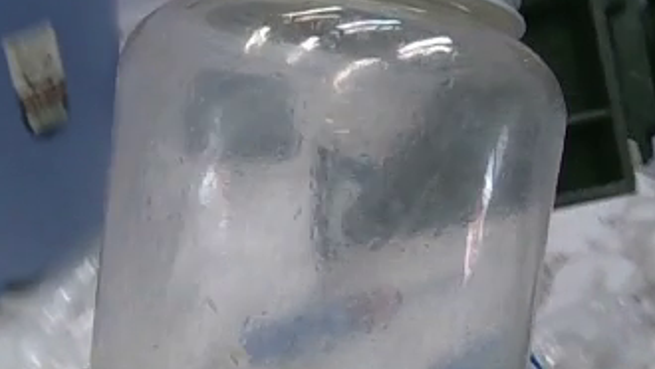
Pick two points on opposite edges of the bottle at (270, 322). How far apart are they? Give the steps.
Physical size ≈ 6.5 cm
Edge pixels: (96, 305), (529, 349)
Size in pixels = √((529 − 96)² + (349 − 305)²) = 435 px
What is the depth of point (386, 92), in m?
0.10
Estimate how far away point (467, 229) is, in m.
0.11
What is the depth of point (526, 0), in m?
0.22
